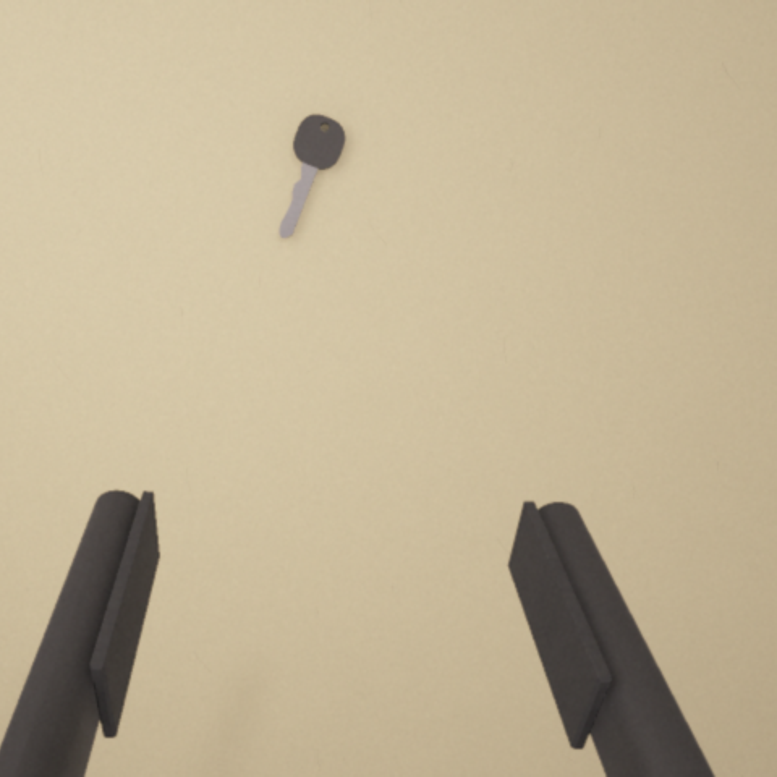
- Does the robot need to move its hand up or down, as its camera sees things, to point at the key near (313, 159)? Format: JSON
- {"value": "up"}
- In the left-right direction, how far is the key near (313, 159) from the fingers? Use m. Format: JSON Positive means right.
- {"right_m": -0.002}
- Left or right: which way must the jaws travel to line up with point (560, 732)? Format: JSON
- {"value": "right"}
